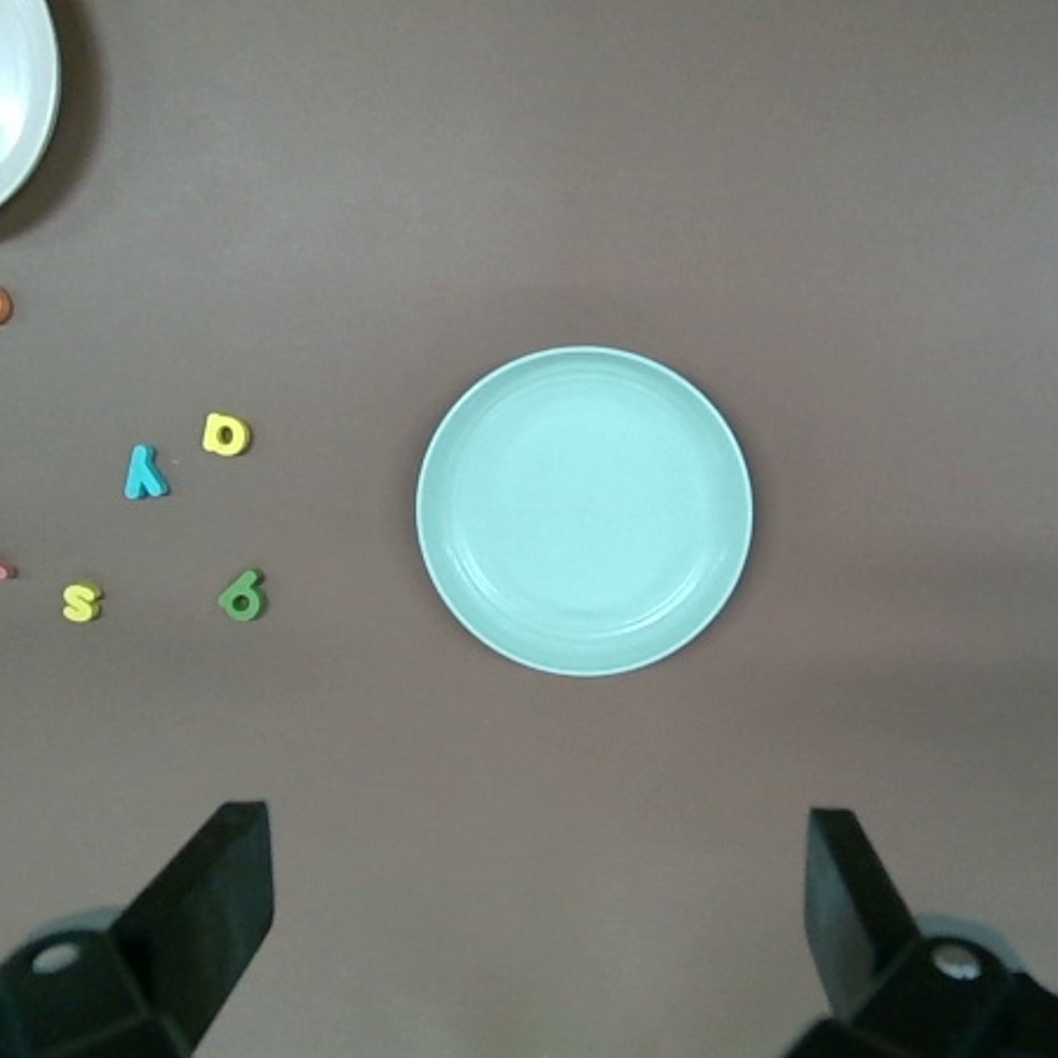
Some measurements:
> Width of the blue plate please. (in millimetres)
199
